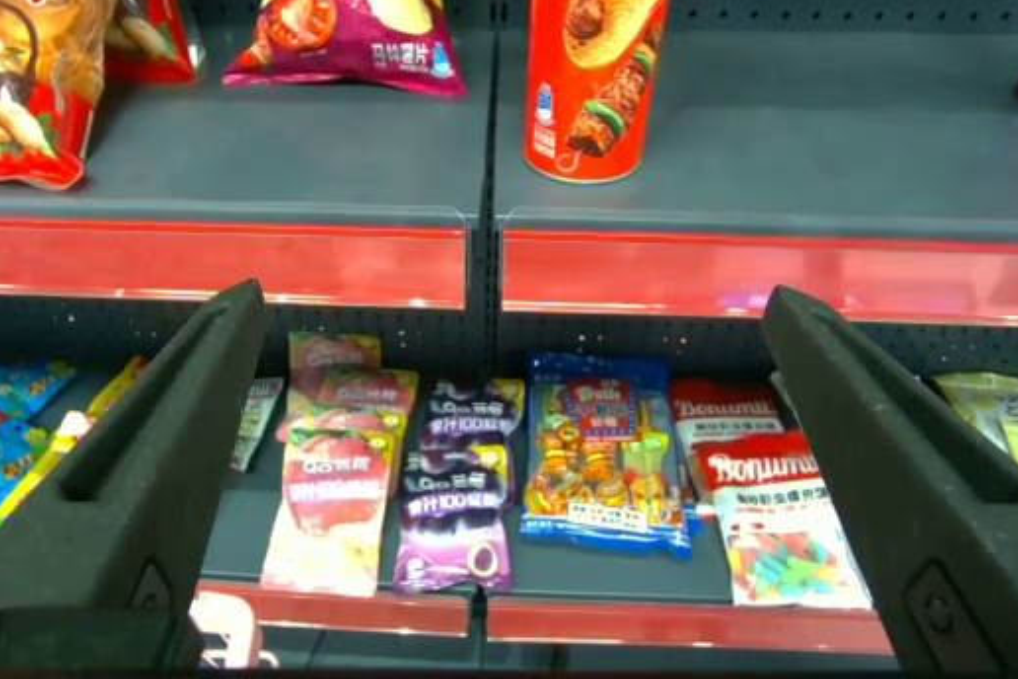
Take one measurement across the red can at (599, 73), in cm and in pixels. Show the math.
Physical size ≈ 6.1 cm
Endpoints: (529, 70), (653, 77)
Apparent size = √((653 - 529)² + (77 - 70)²) = 124 px
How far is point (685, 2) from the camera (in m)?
0.51
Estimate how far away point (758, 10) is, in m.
0.51
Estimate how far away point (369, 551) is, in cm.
60.5
